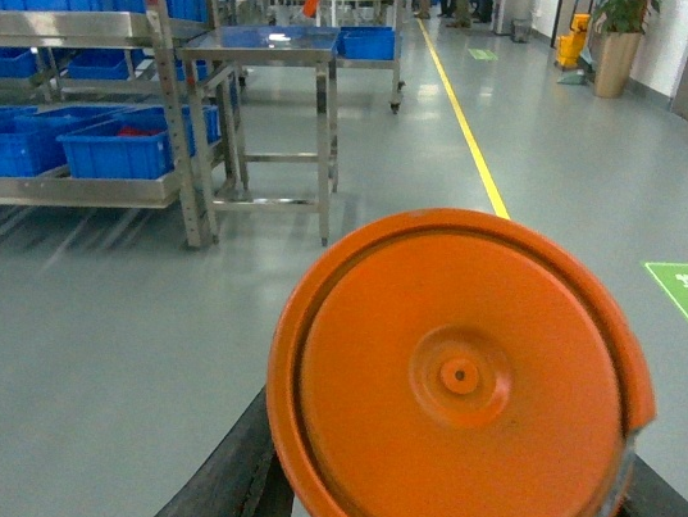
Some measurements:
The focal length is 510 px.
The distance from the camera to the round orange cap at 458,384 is three inches.
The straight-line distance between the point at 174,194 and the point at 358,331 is seventy-eight inches.
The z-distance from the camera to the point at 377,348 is three inches.
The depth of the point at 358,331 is three inches.
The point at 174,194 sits seventy-six inches from the camera.
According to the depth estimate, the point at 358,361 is three inches from the camera.
